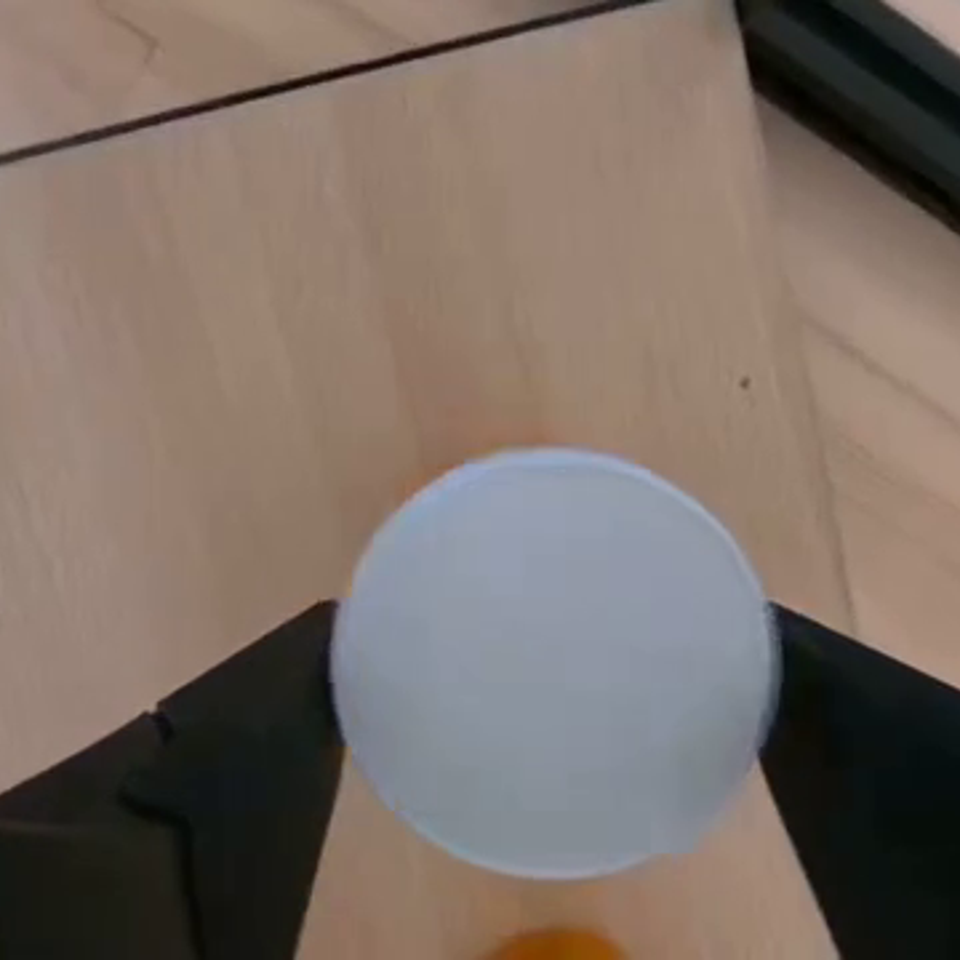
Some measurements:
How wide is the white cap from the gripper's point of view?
~4.6 cm
